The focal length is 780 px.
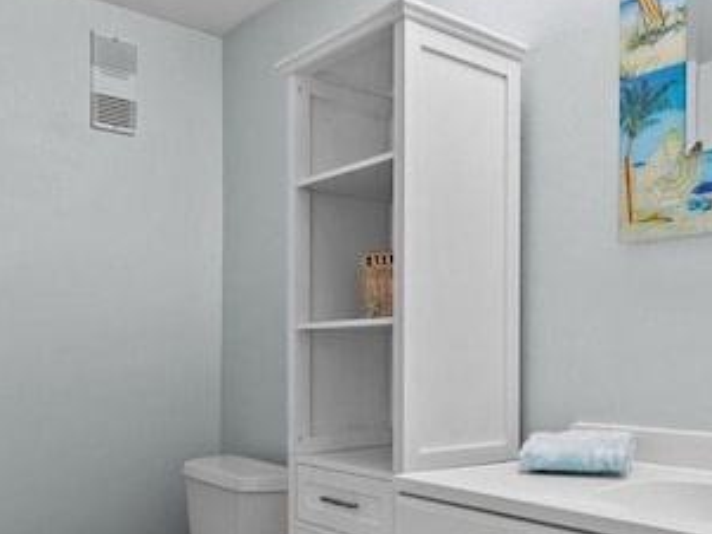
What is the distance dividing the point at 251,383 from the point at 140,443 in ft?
1.38

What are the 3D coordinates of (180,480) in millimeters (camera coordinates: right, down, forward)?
(-608, 752, 2706)

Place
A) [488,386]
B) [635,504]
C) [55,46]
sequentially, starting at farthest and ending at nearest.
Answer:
[55,46]
[488,386]
[635,504]

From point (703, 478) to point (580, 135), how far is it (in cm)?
76

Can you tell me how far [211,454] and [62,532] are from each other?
55 cm

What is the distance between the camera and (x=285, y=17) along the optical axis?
2.67m

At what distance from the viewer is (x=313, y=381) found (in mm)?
1883

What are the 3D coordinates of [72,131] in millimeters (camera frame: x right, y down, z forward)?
(-900, -423, 2604)

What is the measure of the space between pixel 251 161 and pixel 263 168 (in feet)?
0.29

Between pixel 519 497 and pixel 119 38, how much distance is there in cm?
217

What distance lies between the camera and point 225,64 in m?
2.95

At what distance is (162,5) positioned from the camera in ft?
8.96

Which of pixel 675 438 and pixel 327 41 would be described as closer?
pixel 675 438

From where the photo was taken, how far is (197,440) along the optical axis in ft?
9.07

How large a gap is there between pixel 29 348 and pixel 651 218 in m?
1.88

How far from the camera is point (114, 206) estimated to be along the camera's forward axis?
2672mm

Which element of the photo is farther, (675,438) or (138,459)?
(138,459)

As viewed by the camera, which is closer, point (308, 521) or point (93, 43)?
point (308, 521)

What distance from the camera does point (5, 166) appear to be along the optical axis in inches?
97.5

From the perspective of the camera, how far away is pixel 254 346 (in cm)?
268

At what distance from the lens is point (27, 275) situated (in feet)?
8.15

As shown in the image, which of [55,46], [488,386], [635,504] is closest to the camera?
[635,504]

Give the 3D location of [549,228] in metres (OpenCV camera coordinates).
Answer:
(0.43, -0.08, 1.74)
